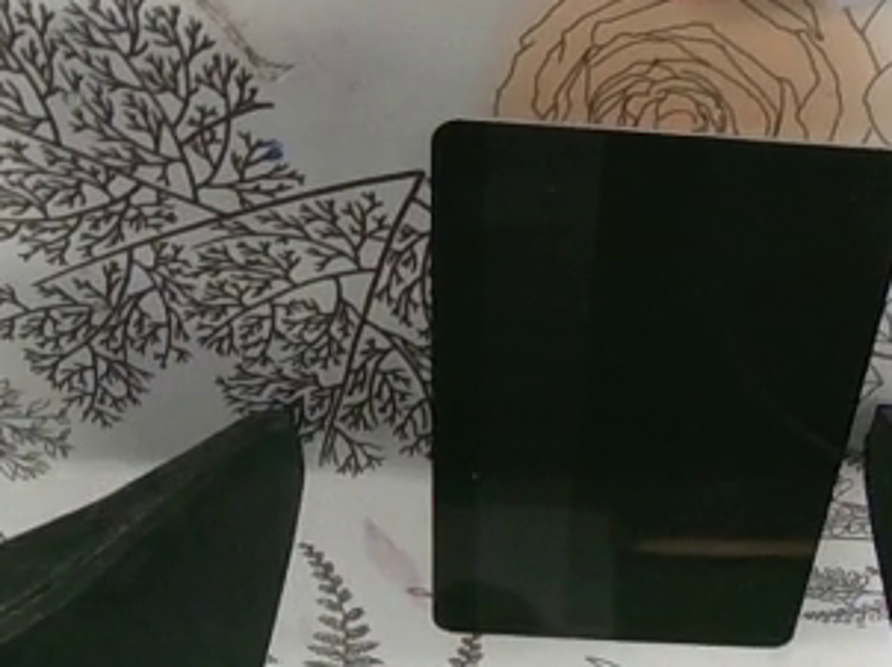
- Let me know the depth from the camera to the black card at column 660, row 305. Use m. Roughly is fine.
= 0.14
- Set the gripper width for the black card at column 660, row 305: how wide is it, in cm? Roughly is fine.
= 5
